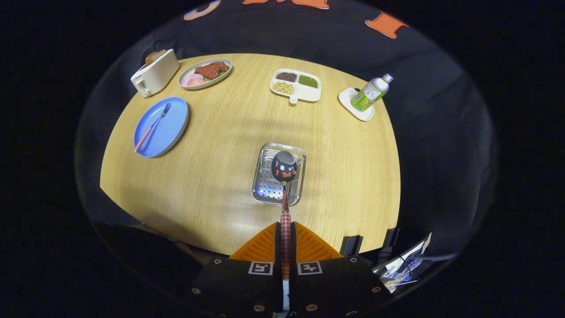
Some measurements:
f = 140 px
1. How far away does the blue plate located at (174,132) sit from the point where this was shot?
0.281 metres
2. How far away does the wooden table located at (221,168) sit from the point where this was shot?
0.296 metres
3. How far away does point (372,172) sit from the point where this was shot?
0.350 metres
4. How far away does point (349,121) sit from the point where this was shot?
0.378 metres
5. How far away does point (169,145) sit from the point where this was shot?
0.258 metres
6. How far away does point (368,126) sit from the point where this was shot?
0.388 metres
